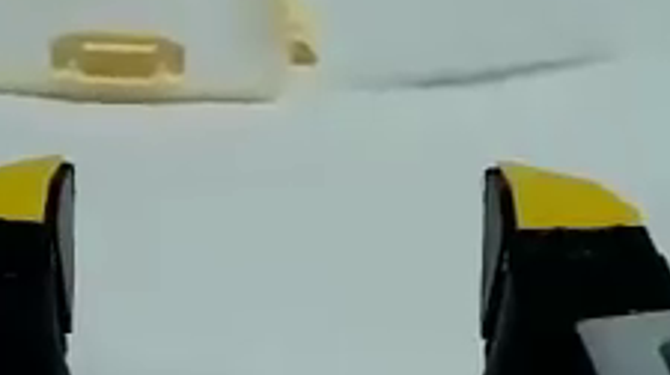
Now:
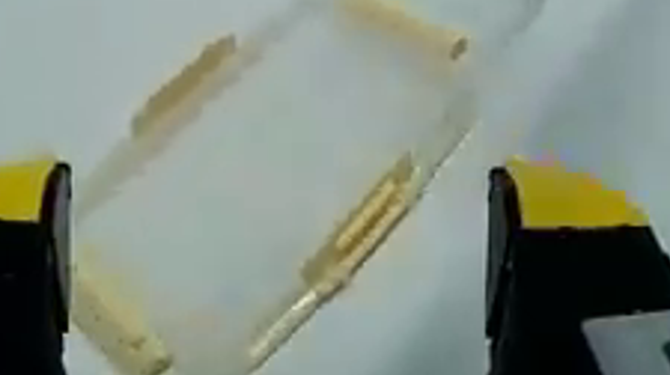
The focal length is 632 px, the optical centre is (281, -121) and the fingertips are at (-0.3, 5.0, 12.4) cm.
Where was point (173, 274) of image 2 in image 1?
out of view
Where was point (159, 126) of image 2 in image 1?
out of view
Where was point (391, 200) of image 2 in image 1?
[150, 67]
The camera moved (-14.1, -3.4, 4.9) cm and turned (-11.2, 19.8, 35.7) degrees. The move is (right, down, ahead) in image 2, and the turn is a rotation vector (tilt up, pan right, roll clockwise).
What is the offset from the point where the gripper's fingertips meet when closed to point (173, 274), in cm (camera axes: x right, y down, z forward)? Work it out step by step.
In image 1: out of view, so can't triangulate
Depth: about 20.9 cm
Right of the camera: about -4.2 cm
Down from the camera: about 15.4 cm
Offset = (right, down, depth) - fingertips = (-4.2, 15.4, 20.9) - (-0.3, 5.0, 12.4) = (-3.9, 10.4, 8.5) cm
Would the fingertips close on that exact spot? no
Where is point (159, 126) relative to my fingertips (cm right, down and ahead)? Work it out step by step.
In image 1: out of view, so can't triangulate
Depth: about 26.2 cm
Right of the camera: about -5.4 cm
Down from the camera: about 11.0 cm
Offset = (right, down, depth) - fingertips = (-5.4, 11.0, 26.2) - (-0.3, 5.0, 12.4) = (-5.1, 6.0, 13.8) cm
Would the fingertips close on that exact spot? no
